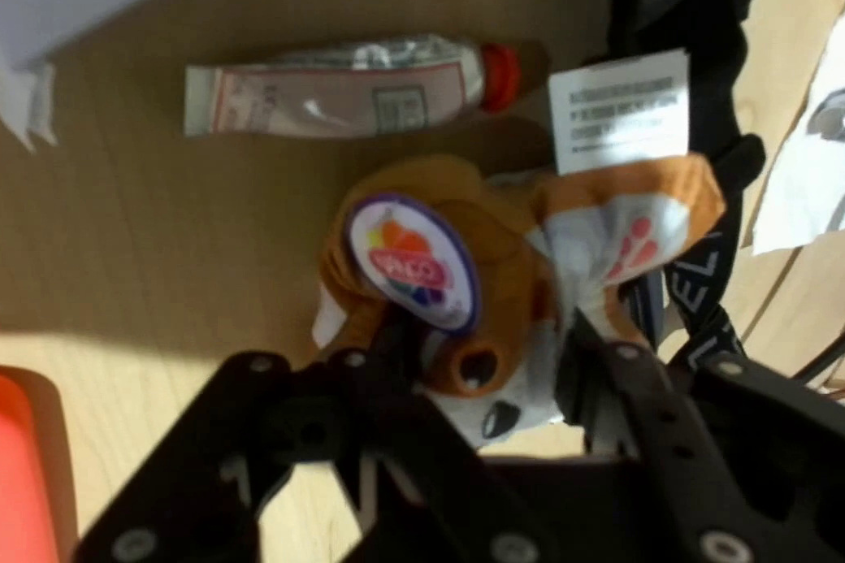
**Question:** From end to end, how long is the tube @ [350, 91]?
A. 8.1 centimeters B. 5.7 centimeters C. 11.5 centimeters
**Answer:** A. 8.1 centimeters

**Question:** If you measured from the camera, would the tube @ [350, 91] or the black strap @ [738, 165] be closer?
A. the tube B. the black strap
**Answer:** A. the tube

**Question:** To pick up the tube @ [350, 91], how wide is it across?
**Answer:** 2.1 centimeters

